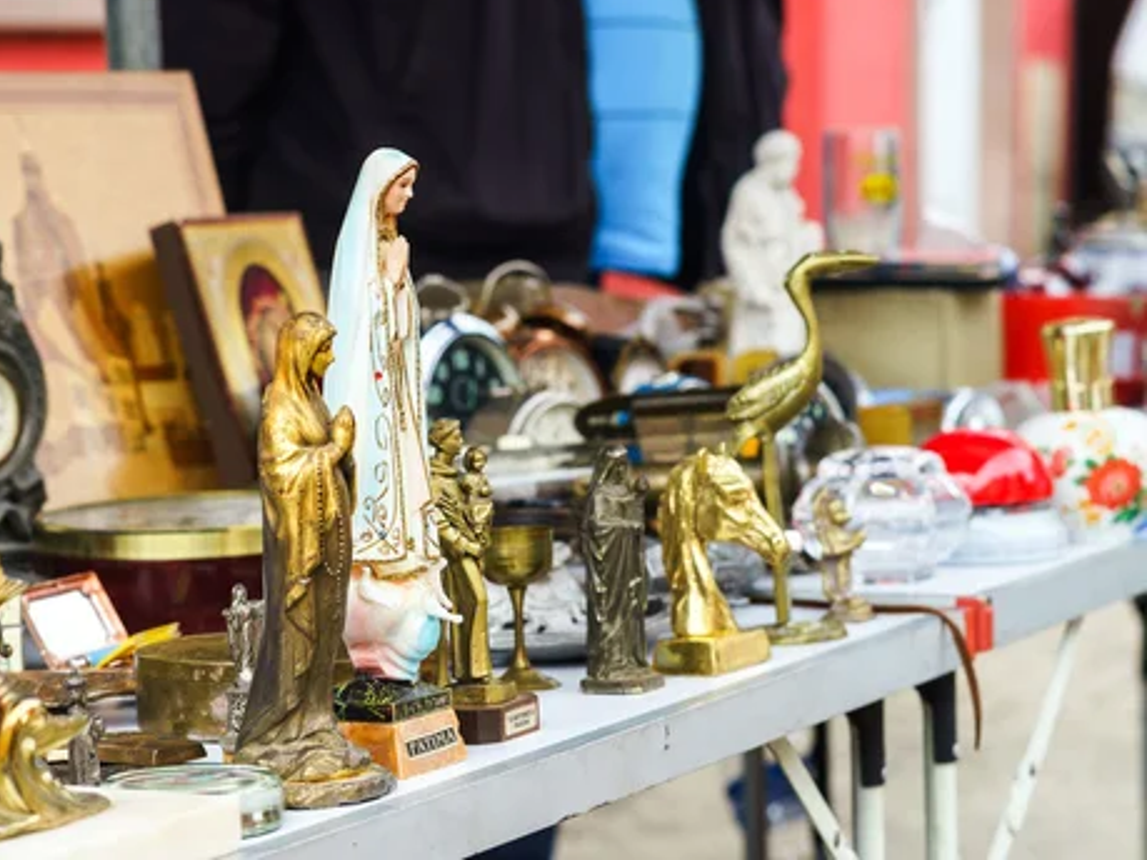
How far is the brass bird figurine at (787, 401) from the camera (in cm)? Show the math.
Edges: (868, 254), (773, 518)
Actual size ~ 16.7 cm
Apparent size = sqrt((868 - 773)**2 + (518 - 254)**2) = 281 px
Focal length ~ 4400 px
Distance from the camera = focal length * actual size / apparent size = 4400 * 16.7 / 281 = 261.5 cm
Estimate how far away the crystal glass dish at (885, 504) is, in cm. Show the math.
Edges: (793, 515), (970, 515)
Actual size ~ 11.2 cm
Apparent size = 970 - 793 = 177 px
Distance from the camera = focal length * actual size / apparent size = 4400 * 11.2 / 177 = 278.4 cm
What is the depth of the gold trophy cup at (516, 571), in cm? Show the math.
Edges: (518, 524), (521, 688)
Actual size ~ 9.0 cm
Apparent size = sqrt((521 - 518)**2 + (688 - 524)**2) = 164 px
Distance from the camera = focal length * actual size / apparent size = 4400 * 9.0 / 164 = 241.5 cm
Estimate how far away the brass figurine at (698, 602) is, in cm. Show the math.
Edges: (718, 448), (711, 675)
Actual size ~ 12.9 cm
Apparent size = sqrt((718 - 711)**2 + (675 - 448)**2) = 227 px
Distance from the camera = focal length * actual size / apparent size = 4400 * 12.9 / 227 = 250.0 cm
